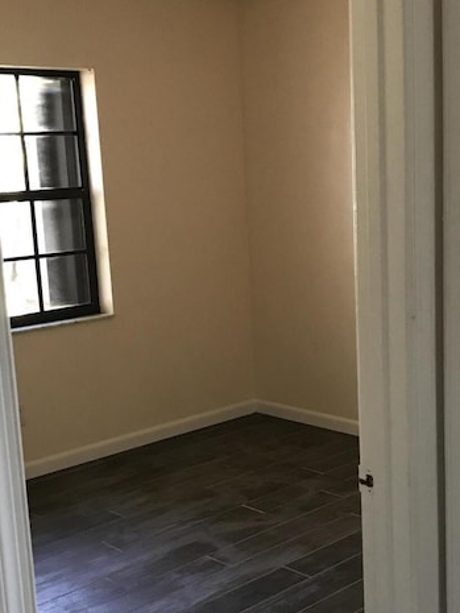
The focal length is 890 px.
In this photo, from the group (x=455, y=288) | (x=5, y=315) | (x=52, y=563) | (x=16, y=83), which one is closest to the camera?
(x=5, y=315)

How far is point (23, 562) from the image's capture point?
3.70 feet

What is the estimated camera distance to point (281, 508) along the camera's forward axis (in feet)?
13.1

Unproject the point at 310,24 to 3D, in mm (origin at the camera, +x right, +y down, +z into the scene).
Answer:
(442, -1540, 4936)

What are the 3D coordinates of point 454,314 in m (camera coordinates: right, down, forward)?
(0.43, 0.02, 1.68)

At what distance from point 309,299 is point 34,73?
6.34 ft

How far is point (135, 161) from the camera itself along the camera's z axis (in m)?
4.94

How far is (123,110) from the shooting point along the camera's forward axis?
4.86 metres

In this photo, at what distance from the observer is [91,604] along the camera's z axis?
10.5 ft

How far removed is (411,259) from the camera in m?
1.65

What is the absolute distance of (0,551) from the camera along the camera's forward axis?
110 cm

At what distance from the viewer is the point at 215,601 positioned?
3142 millimetres

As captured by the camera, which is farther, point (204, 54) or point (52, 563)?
point (204, 54)

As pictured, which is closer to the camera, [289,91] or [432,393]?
[432,393]

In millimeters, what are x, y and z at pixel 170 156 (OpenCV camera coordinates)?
(-331, -844, 5098)

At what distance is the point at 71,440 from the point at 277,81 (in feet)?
7.65

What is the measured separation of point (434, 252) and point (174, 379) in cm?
367

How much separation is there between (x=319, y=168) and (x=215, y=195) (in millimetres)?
685

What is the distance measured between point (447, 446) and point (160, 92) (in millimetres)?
3671

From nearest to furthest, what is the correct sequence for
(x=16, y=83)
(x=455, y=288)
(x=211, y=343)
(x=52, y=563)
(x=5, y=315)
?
(x=5, y=315) → (x=455, y=288) → (x=52, y=563) → (x=16, y=83) → (x=211, y=343)

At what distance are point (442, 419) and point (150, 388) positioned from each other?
350 centimetres

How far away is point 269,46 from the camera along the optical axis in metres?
5.20

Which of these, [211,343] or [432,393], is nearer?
[432,393]
